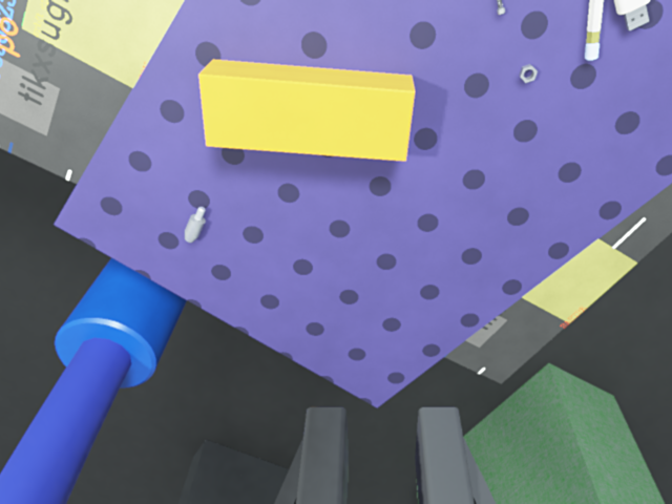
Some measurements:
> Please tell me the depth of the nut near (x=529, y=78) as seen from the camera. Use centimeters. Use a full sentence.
The distance from the camera to the nut near (x=529, y=78) is 34 cm.
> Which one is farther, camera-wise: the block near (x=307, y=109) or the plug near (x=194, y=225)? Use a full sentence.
Between the block near (x=307, y=109) and the plug near (x=194, y=225), the object deeper in the scene is the plug.
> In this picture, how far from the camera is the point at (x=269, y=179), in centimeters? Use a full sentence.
The camera is separated from the point at (x=269, y=179) by 40 cm.
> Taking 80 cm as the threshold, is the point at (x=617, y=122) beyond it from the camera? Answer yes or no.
no
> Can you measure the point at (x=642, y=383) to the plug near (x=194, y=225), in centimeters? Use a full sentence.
The point at (x=642, y=383) and the plug near (x=194, y=225) are 179 cm apart.
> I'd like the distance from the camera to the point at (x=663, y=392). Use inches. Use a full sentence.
The point at (x=663, y=392) sits 68 in from the camera.
